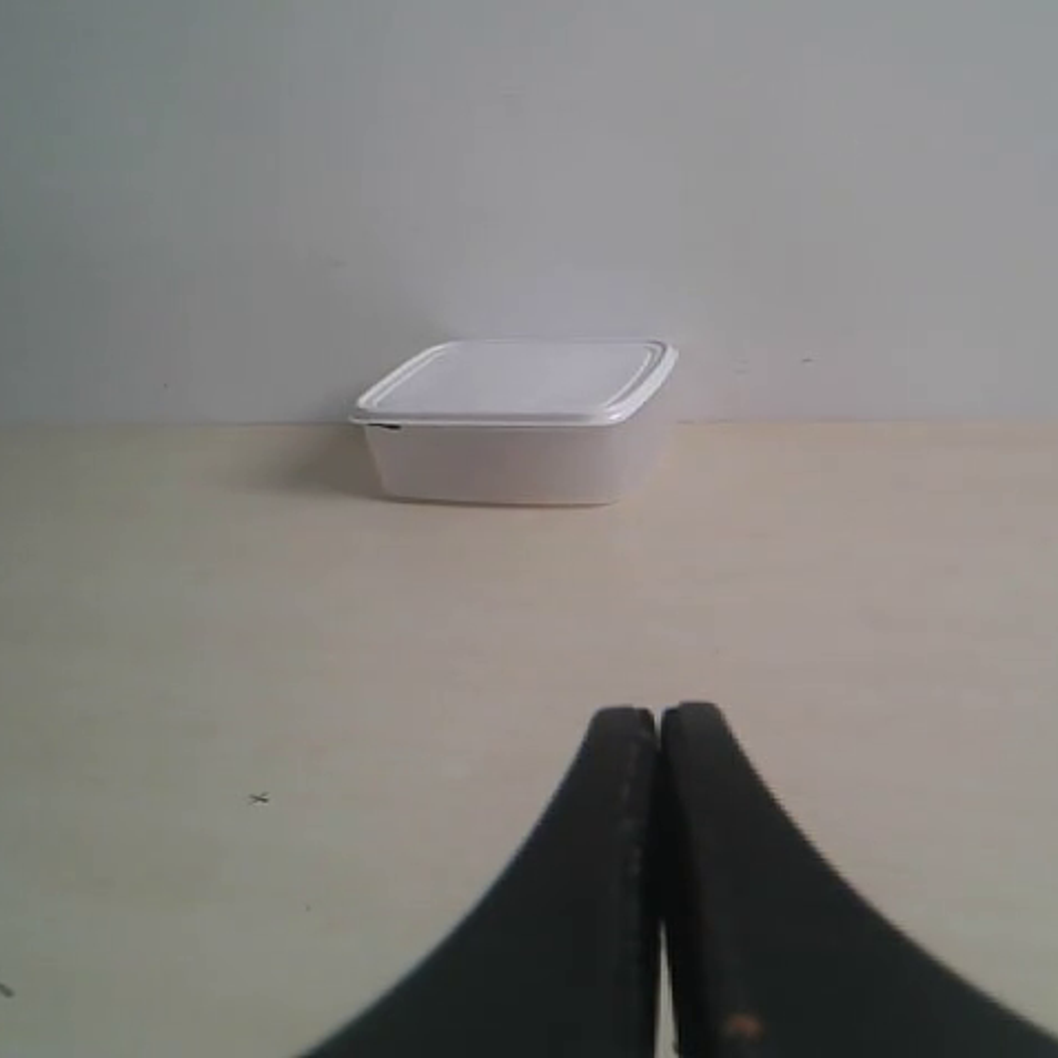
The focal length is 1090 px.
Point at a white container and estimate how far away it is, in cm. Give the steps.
Pixel: (477, 420)
Edges: (355, 422), (670, 422)
Span in pixels = 670 - 355 = 315 px
True span ≈ 19.4 cm
Distance from the camera = focal length * true span / span in pixels = 1090 * 19.4 / 315 = 67.1 cm
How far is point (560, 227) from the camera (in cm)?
71.0
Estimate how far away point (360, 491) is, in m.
0.71
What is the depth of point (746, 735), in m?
0.44
